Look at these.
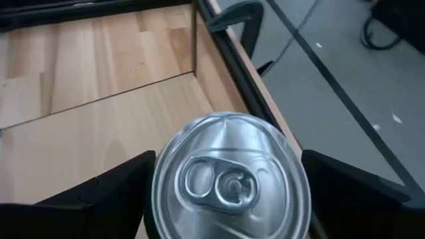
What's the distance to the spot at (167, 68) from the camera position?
approximately 308mm

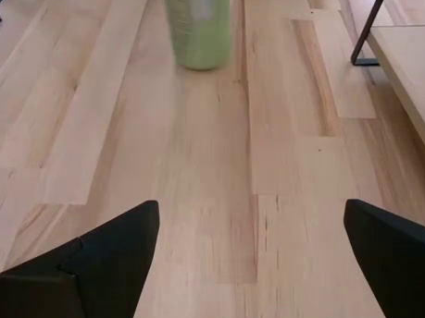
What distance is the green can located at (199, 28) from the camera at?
approximately 300mm

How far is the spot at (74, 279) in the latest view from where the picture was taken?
approximately 60mm

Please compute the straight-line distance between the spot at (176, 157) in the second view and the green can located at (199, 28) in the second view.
approximately 132mm

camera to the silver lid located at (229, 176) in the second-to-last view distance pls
approximately 79mm

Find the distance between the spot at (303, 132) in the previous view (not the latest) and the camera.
approximately 1175mm

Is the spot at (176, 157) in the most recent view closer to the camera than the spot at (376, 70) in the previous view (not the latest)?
yes

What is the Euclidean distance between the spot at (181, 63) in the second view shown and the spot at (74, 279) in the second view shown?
approximately 312mm

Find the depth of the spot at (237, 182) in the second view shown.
approximately 262mm

